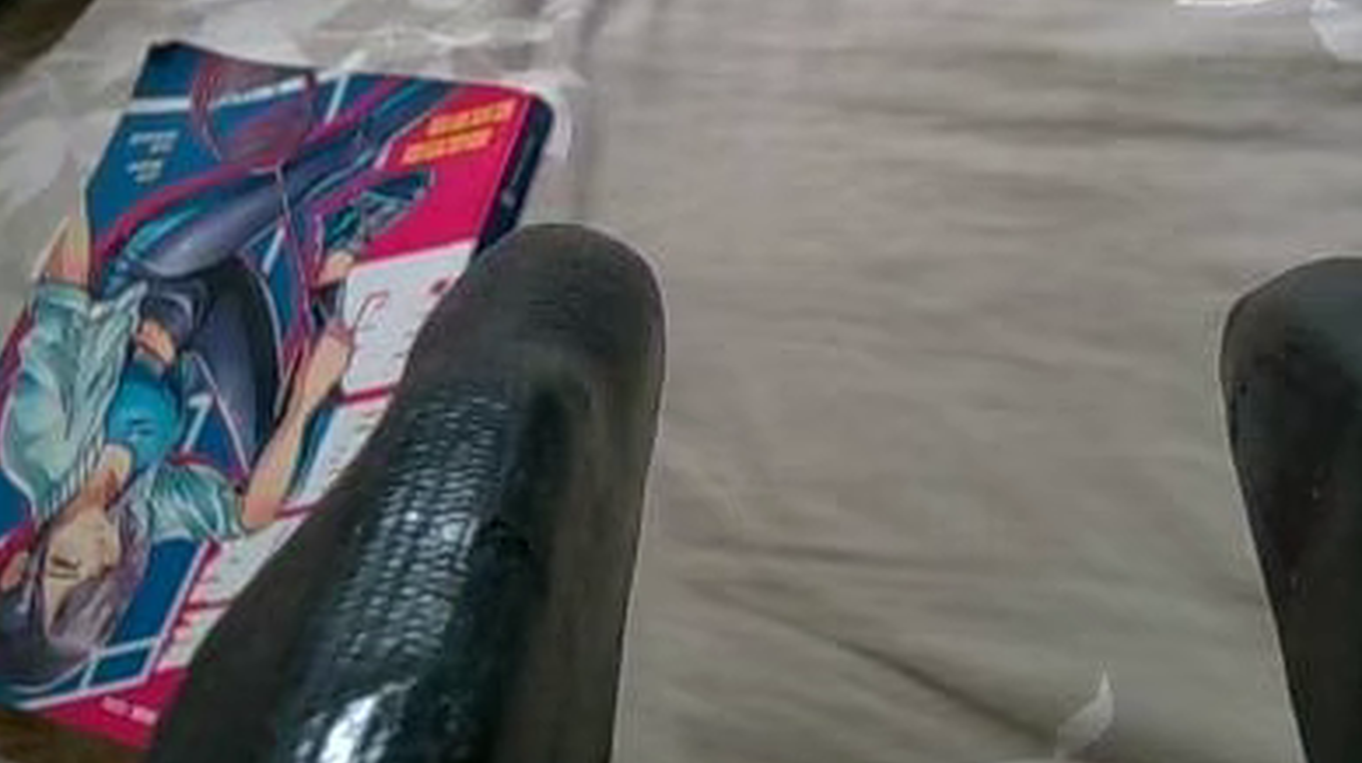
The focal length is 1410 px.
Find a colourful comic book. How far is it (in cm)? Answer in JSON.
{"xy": [208, 351], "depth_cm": 42.0}
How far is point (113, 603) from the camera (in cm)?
39.1
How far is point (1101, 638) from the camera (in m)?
0.331
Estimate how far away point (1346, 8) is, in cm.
38.9
